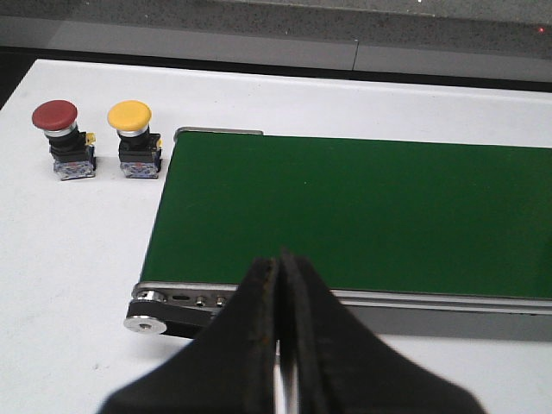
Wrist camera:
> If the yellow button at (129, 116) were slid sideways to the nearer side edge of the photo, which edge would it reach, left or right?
left
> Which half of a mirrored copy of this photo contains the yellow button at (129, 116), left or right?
right
